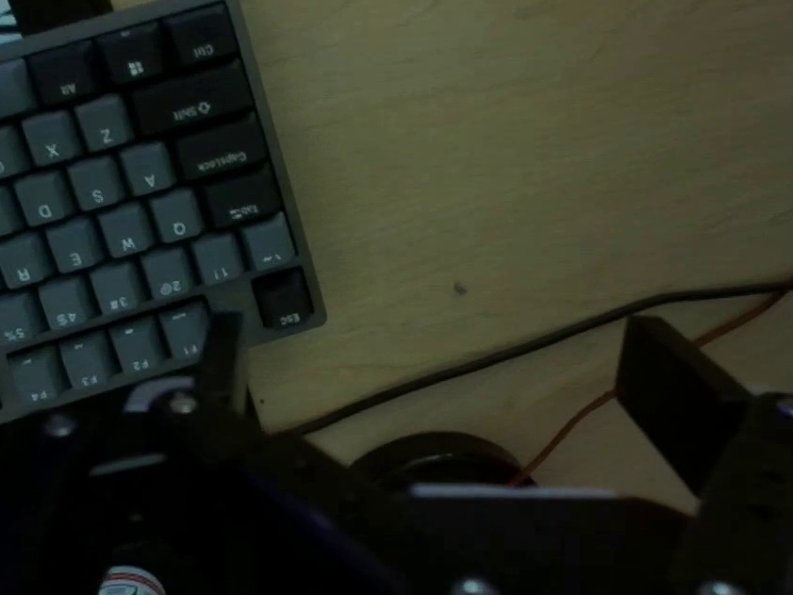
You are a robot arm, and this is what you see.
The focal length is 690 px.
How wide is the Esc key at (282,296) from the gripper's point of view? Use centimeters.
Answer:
2.0 cm
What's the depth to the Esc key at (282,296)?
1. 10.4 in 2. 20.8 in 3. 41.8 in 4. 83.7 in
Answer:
1. 10.4 in
